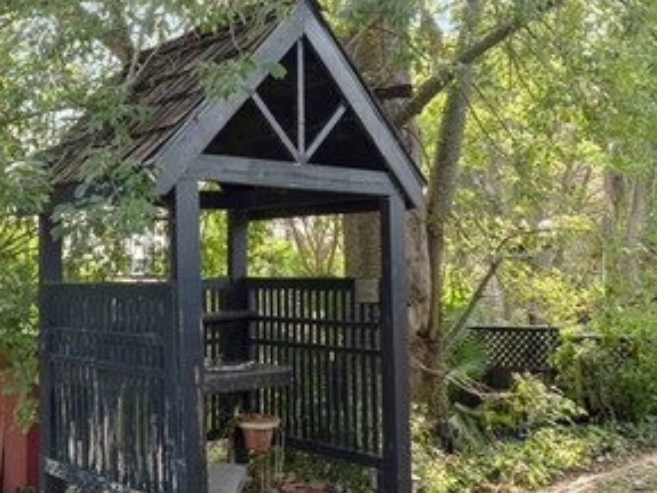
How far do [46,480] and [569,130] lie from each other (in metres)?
5.94

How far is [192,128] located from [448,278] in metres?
5.60

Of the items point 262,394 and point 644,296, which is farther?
point 644,296

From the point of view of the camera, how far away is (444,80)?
23.8 ft

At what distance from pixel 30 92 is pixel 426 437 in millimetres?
4559

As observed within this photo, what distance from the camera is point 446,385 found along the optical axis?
845cm

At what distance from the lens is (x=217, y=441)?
274 inches

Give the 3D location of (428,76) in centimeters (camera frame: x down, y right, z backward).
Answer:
(-148, 85, -777)

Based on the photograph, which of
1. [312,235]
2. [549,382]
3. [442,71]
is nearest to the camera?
[442,71]

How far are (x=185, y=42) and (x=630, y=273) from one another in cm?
656

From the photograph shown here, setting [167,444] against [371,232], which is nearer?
[167,444]

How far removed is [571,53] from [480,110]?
68.9 inches

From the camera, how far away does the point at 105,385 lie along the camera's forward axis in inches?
201

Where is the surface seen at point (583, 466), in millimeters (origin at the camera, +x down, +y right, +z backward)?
(2024, 2306, -8202)

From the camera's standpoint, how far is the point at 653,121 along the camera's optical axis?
7.41 m

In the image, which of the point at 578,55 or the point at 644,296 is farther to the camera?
the point at 644,296

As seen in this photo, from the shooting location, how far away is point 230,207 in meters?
6.85

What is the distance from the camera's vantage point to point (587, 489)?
7.11 meters

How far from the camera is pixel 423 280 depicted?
26.8ft

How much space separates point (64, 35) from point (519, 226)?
5107 millimetres

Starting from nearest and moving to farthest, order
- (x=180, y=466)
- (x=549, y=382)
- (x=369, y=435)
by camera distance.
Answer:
(x=180, y=466), (x=369, y=435), (x=549, y=382)

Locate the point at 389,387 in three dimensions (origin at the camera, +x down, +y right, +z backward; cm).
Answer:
(91, 39, -567)

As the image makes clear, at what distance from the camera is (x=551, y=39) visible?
7904mm
